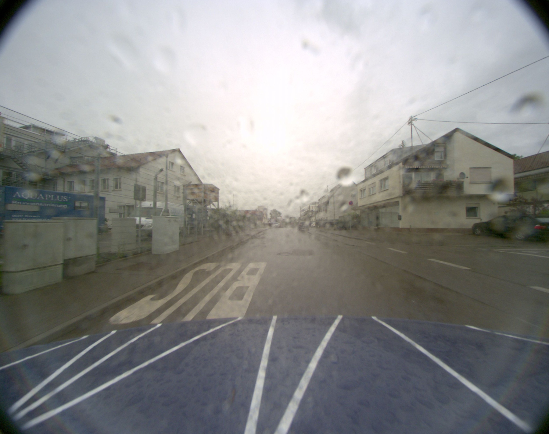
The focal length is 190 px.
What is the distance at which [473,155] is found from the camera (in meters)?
17.2

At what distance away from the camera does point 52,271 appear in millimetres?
4209

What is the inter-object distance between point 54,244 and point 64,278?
84 centimetres

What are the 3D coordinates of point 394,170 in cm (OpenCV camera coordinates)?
(1198, -486, 1941)

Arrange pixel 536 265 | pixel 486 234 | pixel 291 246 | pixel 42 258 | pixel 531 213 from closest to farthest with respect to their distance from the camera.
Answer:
pixel 42 258 → pixel 536 265 → pixel 291 246 → pixel 486 234 → pixel 531 213

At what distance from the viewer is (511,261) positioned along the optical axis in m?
7.64

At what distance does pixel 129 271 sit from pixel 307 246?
28.6ft

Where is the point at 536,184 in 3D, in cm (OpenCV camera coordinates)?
(2790, -369, 2058)

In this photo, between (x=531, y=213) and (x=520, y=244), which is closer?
(x=520, y=244)

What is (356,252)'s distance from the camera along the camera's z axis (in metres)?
9.82

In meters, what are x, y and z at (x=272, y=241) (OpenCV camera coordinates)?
(-0.22, 1.68, 14.44)

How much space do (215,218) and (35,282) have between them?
47.2ft

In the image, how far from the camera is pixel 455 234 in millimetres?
17241

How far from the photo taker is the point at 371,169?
25.6 m

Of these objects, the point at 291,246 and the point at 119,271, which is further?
the point at 291,246

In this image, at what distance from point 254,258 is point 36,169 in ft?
111

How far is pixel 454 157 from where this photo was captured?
687 inches

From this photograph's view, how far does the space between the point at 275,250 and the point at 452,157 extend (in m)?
19.3

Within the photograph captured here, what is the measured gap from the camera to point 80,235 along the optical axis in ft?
15.7

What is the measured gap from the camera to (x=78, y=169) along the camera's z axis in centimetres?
2380

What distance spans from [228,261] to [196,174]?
2580 cm

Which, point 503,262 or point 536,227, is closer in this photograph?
point 503,262

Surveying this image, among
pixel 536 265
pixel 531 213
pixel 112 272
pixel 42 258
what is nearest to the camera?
pixel 42 258
